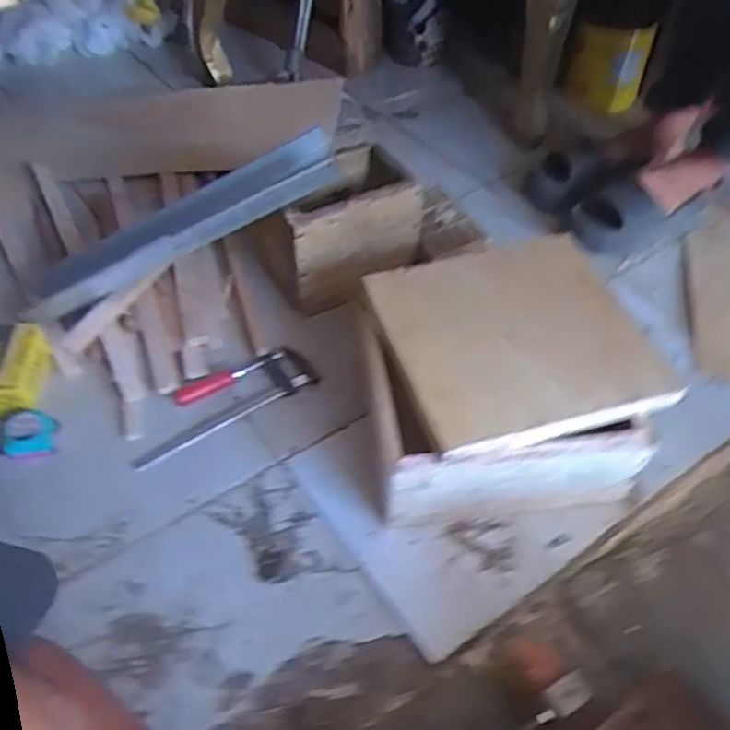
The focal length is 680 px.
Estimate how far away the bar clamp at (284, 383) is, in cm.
87.9
